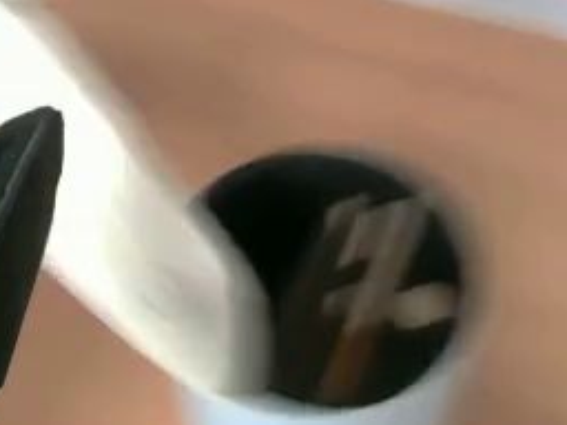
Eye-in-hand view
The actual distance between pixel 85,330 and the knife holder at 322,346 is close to 0.290 metres.
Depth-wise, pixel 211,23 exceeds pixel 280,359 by 0.490 metres.
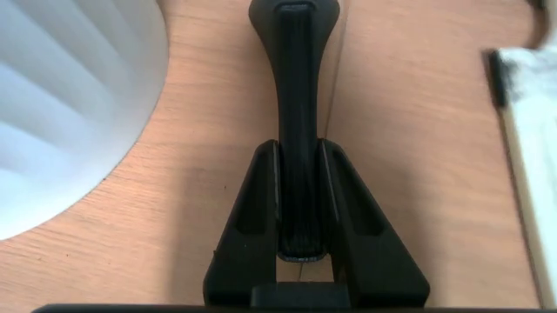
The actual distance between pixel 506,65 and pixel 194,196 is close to 0.186 metres.
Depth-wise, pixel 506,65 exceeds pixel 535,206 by 0.026 metres.
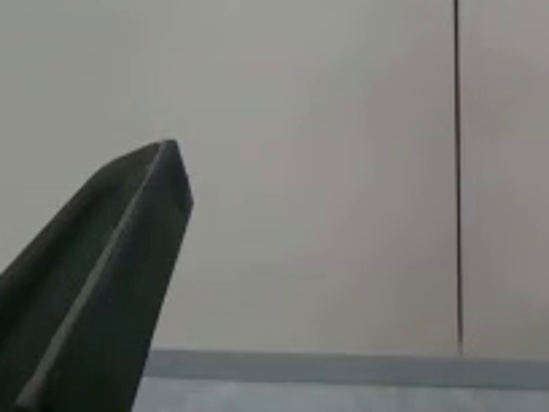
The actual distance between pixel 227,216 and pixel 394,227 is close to 0.128 metres.
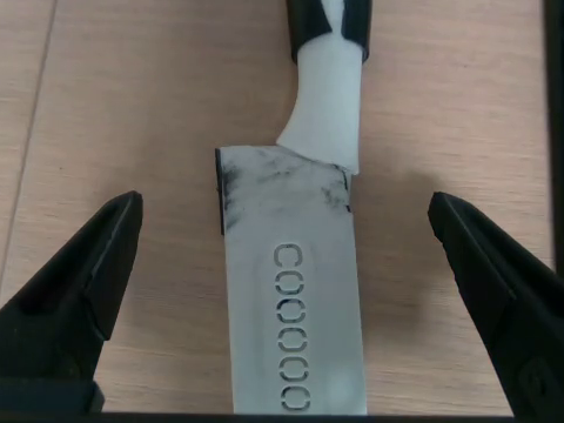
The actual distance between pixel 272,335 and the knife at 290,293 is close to 0.015 metres.
